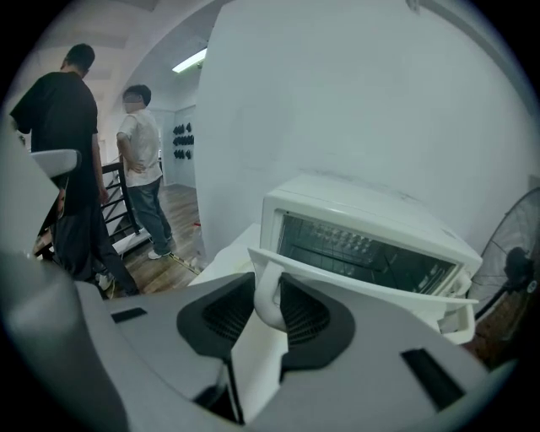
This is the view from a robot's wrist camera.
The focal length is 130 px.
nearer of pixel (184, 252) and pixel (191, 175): Pixel (184, 252)
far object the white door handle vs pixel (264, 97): Pixel (264, 97)
